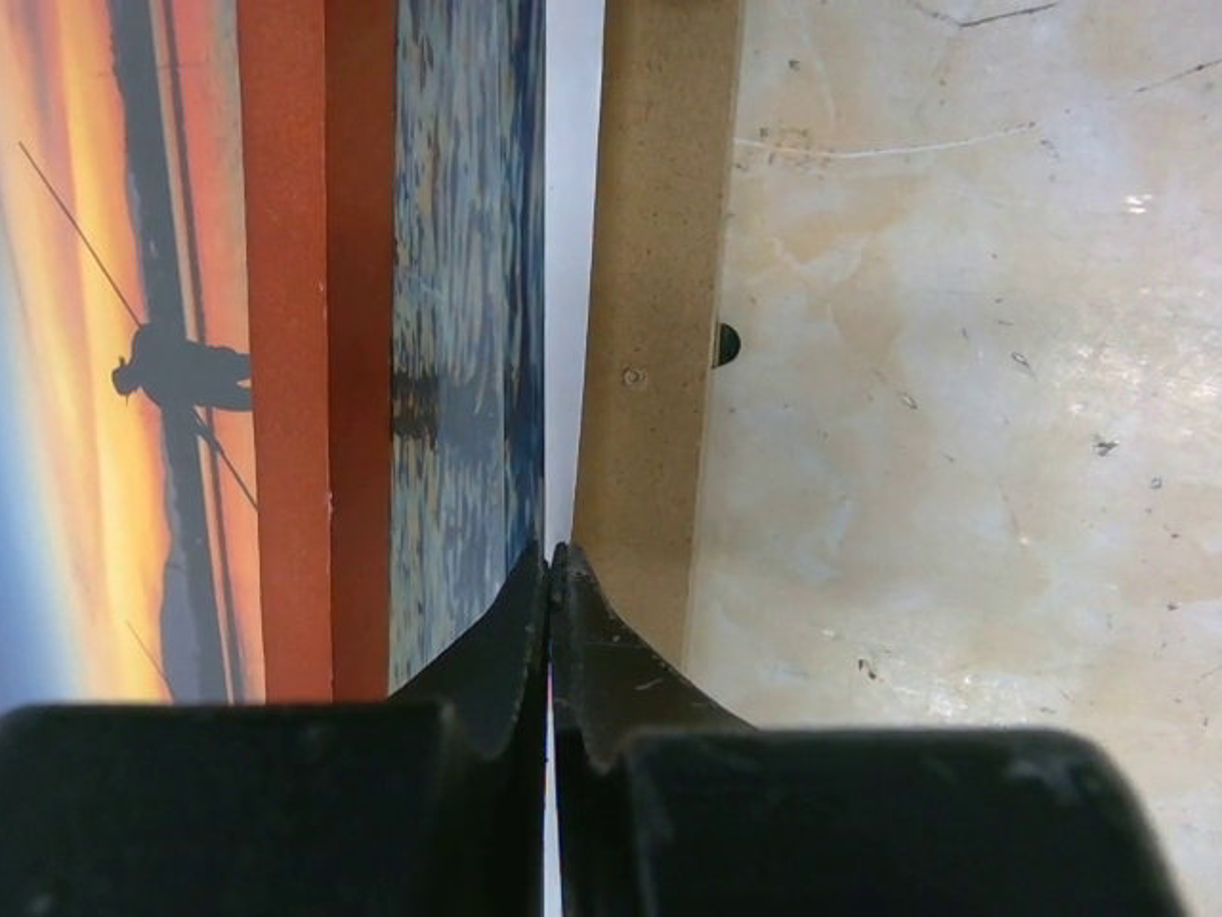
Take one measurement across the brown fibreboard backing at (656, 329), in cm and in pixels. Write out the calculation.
Physical span ≈ 2.2 cm
Edges: (589, 325), (713, 333)
Apparent span = √((713 − 589)² + (333 − 325)²) = 124 px
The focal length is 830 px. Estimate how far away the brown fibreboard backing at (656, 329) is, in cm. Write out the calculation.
Depth = focal length × physical span ÷ apparent span = 830 × 2.2 ÷ 124 = 14.7 cm
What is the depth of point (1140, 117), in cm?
11.3
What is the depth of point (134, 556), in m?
0.231
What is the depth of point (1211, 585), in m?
0.125
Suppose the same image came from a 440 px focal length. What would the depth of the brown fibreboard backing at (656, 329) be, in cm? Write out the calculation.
Depth = focal length × physical span ÷ apparent span = 440 × 2.2 ÷ 124 = 7.8 cm
